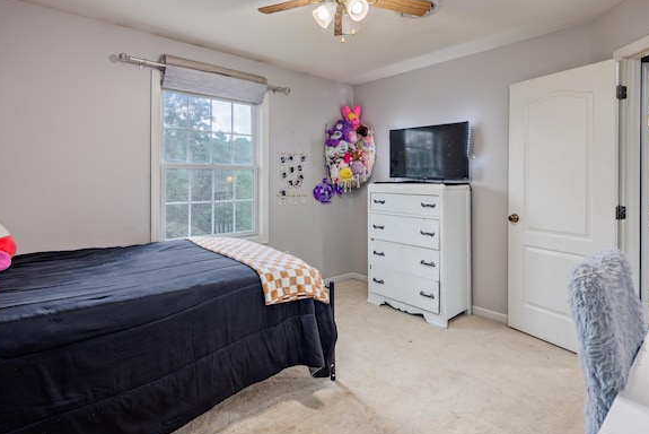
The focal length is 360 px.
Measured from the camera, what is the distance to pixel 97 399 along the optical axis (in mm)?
1514

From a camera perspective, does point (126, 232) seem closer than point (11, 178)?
No

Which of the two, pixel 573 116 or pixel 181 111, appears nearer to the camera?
pixel 573 116

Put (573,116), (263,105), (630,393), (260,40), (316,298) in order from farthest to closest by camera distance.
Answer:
1. (263,105)
2. (260,40)
3. (573,116)
4. (316,298)
5. (630,393)

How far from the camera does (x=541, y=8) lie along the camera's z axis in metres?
2.49

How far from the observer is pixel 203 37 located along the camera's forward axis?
3.08 meters

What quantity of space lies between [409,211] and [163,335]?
7.66 feet

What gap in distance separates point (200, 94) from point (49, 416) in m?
2.64

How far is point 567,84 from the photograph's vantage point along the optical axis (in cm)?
264

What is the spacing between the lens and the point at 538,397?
6.75ft

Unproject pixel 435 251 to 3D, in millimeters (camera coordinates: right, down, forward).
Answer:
(964, 300, 3141)

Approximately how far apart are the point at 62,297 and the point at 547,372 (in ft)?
9.10

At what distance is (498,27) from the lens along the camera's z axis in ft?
9.21

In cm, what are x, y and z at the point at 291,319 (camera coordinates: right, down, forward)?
(-19, 61, 215)

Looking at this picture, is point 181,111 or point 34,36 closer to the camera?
point 34,36

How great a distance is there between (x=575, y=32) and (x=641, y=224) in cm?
151

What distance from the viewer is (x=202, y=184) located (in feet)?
11.1

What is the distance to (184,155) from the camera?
327cm

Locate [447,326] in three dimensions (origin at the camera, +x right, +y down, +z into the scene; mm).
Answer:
(1066, 943, 3114)

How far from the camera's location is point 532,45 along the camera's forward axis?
9.78 ft

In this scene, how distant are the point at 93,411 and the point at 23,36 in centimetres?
251

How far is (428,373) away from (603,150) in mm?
1914

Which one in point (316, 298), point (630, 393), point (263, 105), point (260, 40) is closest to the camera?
point (630, 393)
